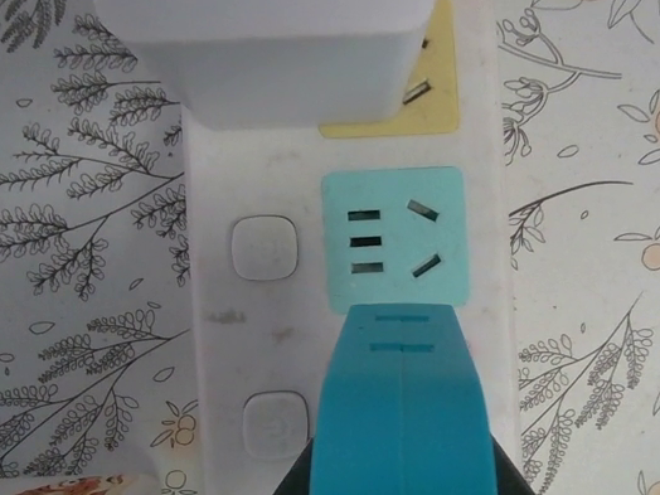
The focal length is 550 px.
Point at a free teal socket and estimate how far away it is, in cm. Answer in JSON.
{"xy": [397, 248], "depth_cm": 13.1}
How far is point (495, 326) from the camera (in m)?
0.133
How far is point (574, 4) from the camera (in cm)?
16.6
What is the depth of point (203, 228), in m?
0.128
